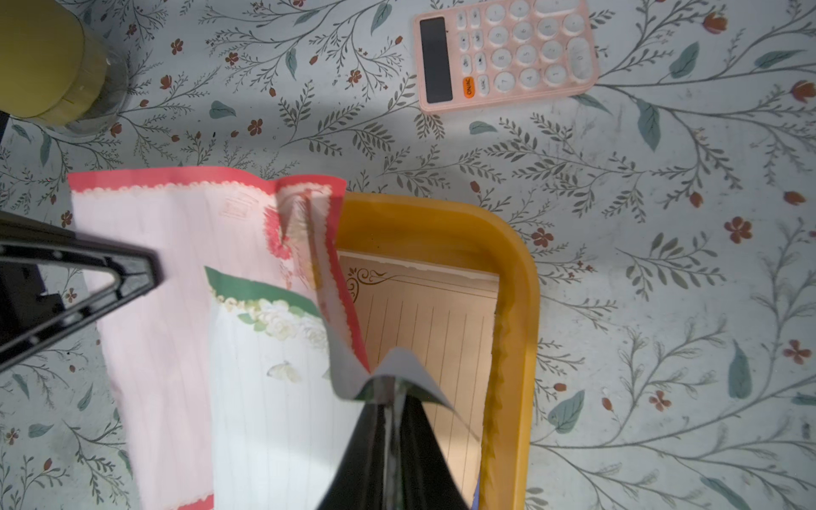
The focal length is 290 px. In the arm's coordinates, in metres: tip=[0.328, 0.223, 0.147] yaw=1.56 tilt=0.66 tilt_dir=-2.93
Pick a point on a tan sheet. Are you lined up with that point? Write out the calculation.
Tan sheet: pixel (433, 335)
Going straight down, the gripper lands at: (426, 354)
Gap right in the image ≈ 0.005 m
Gap up in the image ≈ 0.013 m
Image right, in the arm's axes = (cos(yaw), sin(yaw)) = (cos(1.56), sin(1.56)) = (0.011, 1.000)
Image up, in the arm's axes = (-sin(yaw), cos(yaw)) = (-1.000, 0.011)
Move = gap right × image right + gap up × image up = 0.005 × (0.011, 1.000) + 0.013 × (-1.000, 0.011) = (-0.013, 0.005) m
Goal = tip + move = (0.328, 0.223) + (-0.013, 0.005) = (0.315, 0.228) m
Distance to move = √((-0.013)² + 0.005²) = 0.014 m
Lined up (within 0.02 m)? 0.014 < 0.02, so yes
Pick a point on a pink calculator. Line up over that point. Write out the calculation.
Pink calculator: pixel (507, 53)
Going straight down, the gripper lands at: (426, 354)
Gap right in the image ≈ 0.070 m
Gap up in the image ≈ 0.224 m
Image right, in the arm's axes = (cos(yaw), sin(yaw)) = (cos(1.56), sin(1.56)) = (0.011, 1.000)
Image up, in the arm's axes = (-sin(yaw), cos(yaw)) = (-1.000, 0.011)
Move = gap right × image right + gap up × image up = 0.070 × (0.011, 1.000) + 0.224 × (-1.000, 0.011) = (-0.223, 0.072) m
Goal = tip + move = (0.328, 0.223) + (-0.223, 0.072) = (0.105, 0.295) m
Distance to move = √((-0.223)² + 0.072²) = 0.234 m
Lined up before the move (within 0.02 m)? 0.234 ≥ 0.02, so no
